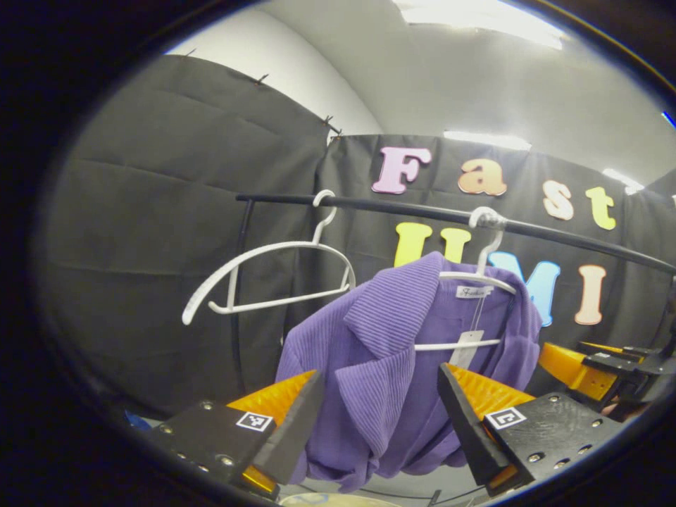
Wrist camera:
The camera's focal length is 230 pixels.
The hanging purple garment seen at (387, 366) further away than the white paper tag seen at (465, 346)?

no

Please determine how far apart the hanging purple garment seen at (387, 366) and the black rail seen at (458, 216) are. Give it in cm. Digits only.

21.9

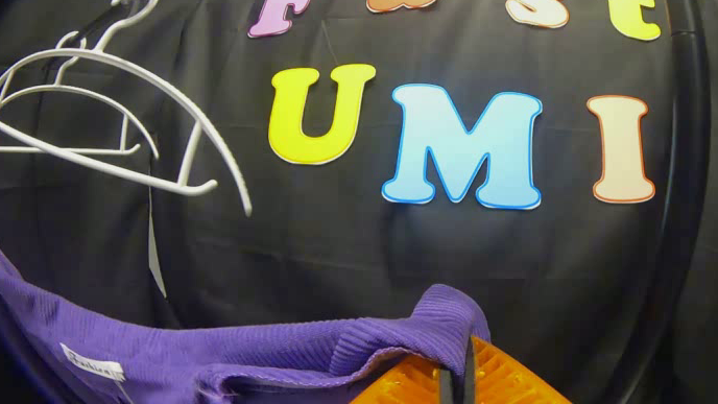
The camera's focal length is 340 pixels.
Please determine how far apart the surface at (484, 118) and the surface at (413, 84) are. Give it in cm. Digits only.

21.5

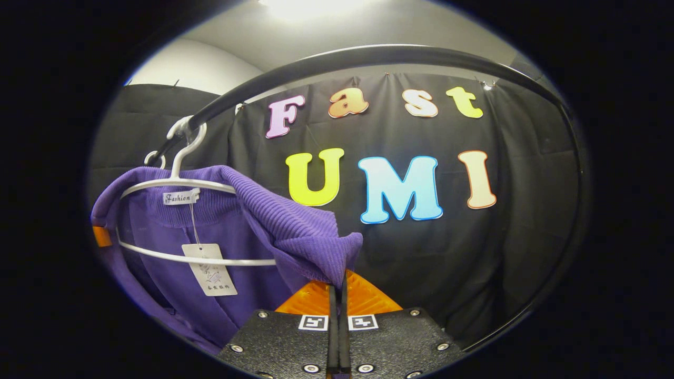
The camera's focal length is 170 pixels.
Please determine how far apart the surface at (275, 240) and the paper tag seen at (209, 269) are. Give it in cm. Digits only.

13.5

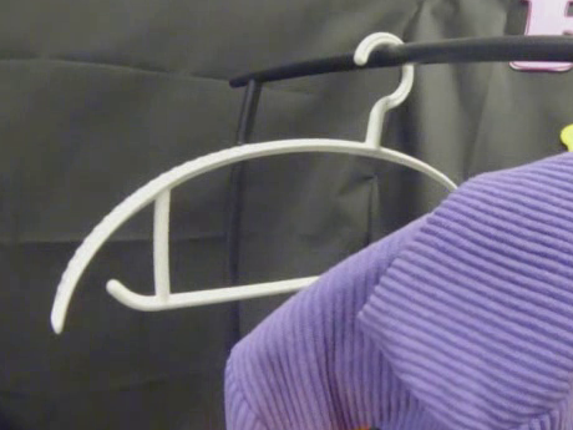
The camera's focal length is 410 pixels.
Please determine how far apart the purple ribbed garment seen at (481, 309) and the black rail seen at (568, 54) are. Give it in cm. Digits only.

17.7

